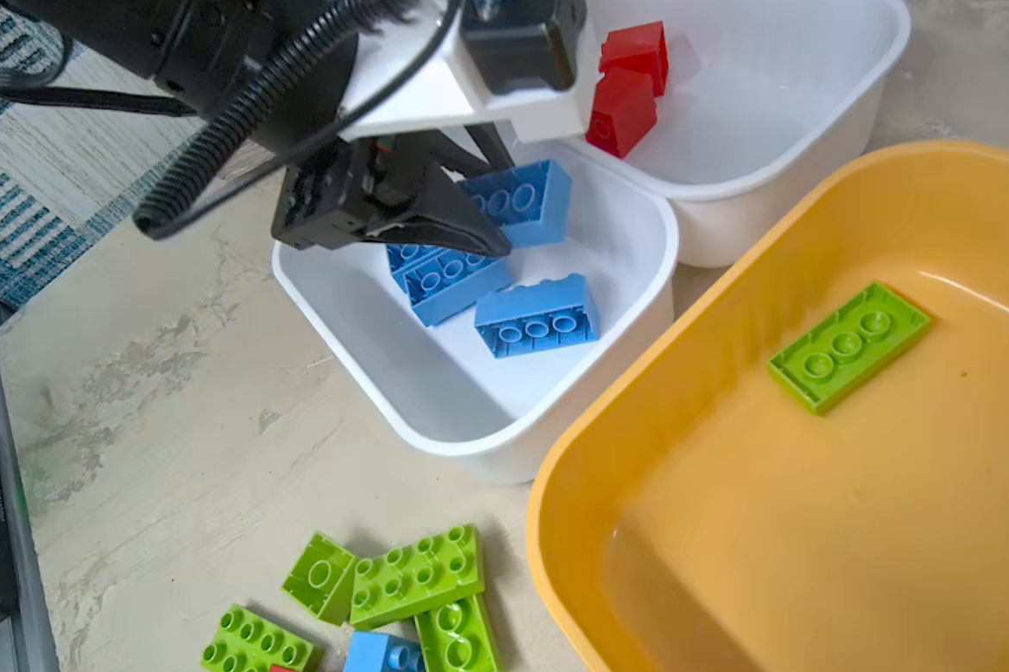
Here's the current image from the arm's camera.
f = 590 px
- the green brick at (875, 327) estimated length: 6.6cm
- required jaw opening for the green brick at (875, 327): 3.5cm
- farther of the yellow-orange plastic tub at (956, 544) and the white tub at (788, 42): the white tub
